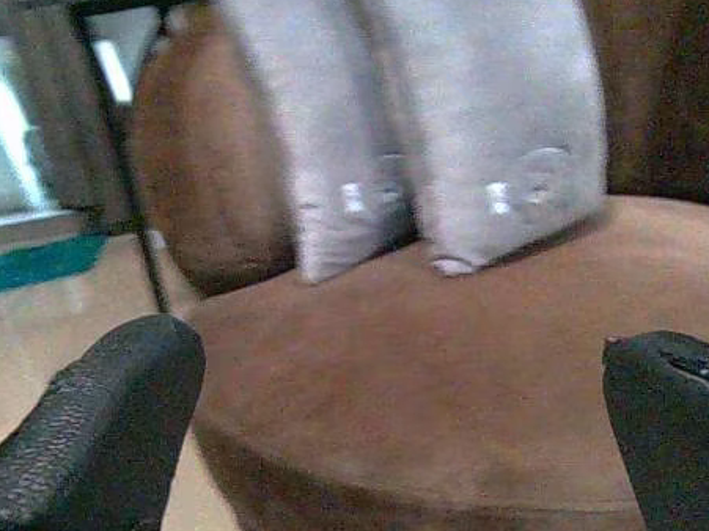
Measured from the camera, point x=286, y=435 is 52 cm away.
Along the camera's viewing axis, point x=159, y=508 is 8 cm out.
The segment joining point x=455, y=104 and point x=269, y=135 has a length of 21 cm.
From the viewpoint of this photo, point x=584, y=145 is 64 cm away.
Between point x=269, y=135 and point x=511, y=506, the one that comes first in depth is point x=511, y=506.
